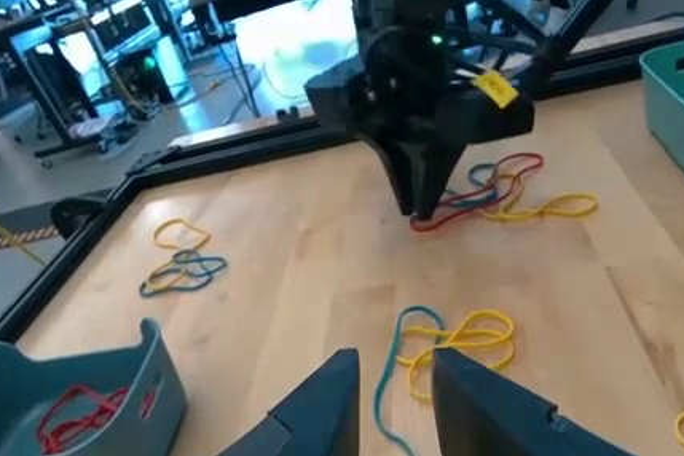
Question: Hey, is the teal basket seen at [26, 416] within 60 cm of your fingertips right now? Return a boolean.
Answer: True

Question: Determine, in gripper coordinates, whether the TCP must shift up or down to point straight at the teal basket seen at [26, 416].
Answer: Down

